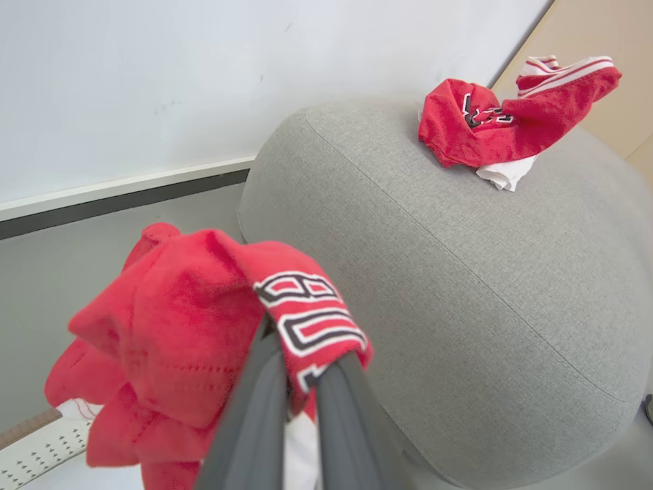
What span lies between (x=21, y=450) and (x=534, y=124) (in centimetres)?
63.6

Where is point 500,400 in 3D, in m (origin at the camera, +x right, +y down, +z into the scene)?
(0.178, 0.160, 0.347)

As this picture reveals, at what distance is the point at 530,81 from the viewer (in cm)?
43.9

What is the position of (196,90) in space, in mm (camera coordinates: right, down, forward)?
(-227, -271, 569)

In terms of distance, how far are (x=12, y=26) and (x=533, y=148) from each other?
24.76 inches

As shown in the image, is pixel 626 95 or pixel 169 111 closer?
pixel 169 111

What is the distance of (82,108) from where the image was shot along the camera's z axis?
0.449 m

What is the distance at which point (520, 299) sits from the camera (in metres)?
0.353

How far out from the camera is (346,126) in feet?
1.470

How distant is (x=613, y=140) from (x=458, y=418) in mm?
1396

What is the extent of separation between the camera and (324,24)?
66.7 centimetres

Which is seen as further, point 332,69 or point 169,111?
point 332,69

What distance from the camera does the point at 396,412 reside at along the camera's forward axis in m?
0.441

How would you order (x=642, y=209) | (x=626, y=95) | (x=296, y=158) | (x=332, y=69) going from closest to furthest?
(x=296, y=158) → (x=642, y=209) → (x=332, y=69) → (x=626, y=95)

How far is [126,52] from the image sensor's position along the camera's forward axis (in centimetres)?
44.4

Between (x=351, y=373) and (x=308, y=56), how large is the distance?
0.754 meters

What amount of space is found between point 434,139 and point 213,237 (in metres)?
0.395

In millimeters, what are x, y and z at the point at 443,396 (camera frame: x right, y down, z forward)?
(133, 173, 383)

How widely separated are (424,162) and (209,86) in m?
0.403

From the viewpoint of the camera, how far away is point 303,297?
0.278 feet

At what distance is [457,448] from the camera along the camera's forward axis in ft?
1.294

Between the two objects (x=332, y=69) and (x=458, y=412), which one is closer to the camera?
(x=458, y=412)

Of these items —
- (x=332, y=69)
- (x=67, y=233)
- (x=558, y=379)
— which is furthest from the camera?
(x=332, y=69)
